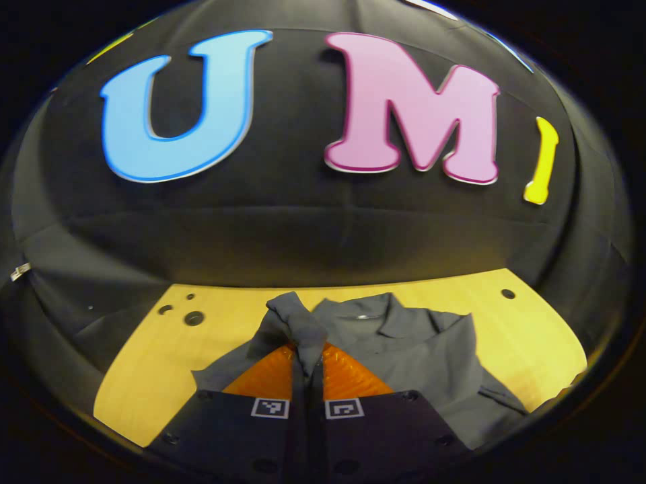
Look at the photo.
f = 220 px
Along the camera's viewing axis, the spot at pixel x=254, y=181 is 31 cm out.
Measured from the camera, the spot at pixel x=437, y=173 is 31 cm away.
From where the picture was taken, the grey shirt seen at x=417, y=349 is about 33 cm away.
